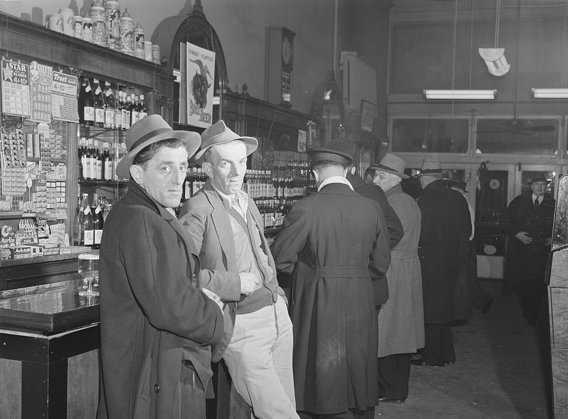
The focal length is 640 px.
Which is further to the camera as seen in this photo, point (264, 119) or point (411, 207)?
point (264, 119)

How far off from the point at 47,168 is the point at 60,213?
1.01 ft

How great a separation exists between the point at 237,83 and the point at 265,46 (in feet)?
2.62

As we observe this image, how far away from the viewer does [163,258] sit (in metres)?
1.86

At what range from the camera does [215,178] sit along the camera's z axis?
102 inches

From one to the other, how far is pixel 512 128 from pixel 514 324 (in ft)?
6.50

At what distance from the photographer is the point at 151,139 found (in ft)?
6.71

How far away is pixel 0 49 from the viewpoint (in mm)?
3717

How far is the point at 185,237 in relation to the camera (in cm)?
200

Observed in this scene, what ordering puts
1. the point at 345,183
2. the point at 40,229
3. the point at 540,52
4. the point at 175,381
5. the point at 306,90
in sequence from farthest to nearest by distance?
the point at 306,90
the point at 540,52
the point at 40,229
the point at 345,183
the point at 175,381

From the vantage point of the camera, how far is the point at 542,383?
15.7ft

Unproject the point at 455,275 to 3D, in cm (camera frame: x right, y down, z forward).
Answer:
(156, 60, 577)

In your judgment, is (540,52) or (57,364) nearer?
(57,364)

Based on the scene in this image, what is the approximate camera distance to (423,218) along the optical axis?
216 inches

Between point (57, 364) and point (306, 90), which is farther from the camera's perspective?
point (306, 90)

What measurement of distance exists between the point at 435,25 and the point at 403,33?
34 cm

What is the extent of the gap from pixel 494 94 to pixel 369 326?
370 centimetres

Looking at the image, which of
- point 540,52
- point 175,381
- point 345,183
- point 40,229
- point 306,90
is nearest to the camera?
point 175,381

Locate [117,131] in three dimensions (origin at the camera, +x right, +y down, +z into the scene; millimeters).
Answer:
(-1238, -577, 4742)

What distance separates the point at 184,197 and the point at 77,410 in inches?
134

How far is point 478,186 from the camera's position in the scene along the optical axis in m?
6.37

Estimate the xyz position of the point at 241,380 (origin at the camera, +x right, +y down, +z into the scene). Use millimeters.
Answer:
(-168, 680, 2537)

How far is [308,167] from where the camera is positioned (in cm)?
761
